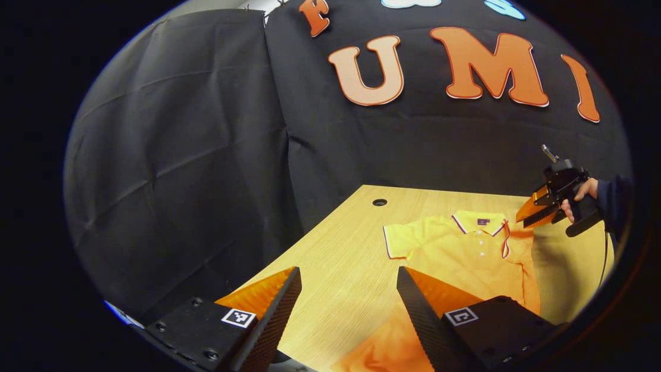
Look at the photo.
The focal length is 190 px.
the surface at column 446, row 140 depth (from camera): 56.8 centimetres
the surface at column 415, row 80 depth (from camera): 51.7 centimetres
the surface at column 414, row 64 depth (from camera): 48.1 centimetres
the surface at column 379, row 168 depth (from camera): 78.6 centimetres
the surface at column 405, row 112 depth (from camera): 60.8 centimetres
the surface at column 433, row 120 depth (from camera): 56.3 centimetres
